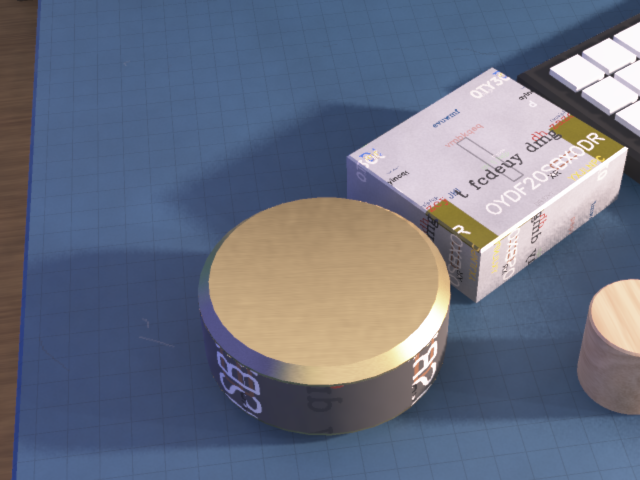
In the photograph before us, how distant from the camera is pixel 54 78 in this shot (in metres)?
0.535

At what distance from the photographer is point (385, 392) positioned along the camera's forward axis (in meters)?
0.381

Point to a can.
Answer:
[325, 315]

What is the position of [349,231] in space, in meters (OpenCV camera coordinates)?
(0.010, -0.003, 0.412)

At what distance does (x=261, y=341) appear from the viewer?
378 mm

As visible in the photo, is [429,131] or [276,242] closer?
[276,242]

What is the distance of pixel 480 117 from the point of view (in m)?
0.465

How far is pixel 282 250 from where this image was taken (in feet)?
1.334

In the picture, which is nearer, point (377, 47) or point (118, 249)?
point (118, 249)

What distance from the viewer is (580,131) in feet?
1.500

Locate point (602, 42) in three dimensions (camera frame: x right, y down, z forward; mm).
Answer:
(122, -86, 515)

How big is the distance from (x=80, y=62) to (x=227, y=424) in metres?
0.218

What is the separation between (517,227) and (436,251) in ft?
0.114

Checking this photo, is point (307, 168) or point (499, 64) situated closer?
point (307, 168)

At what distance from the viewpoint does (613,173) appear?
1.489 feet

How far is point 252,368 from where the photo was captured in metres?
0.376

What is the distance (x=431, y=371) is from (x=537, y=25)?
0.730 feet

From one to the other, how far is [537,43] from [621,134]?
85 mm
